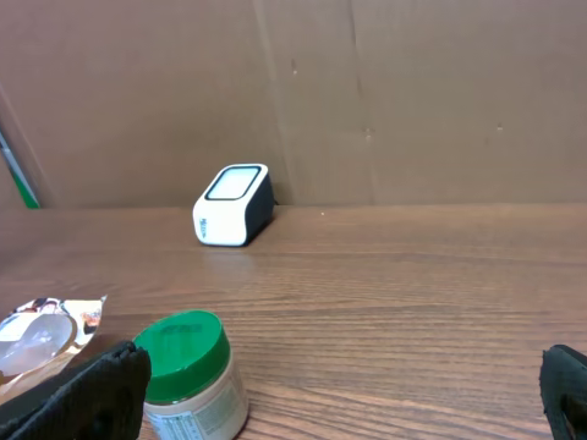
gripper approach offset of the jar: 114 mm
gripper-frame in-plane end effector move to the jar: Left: 102 mm / down: 143 mm
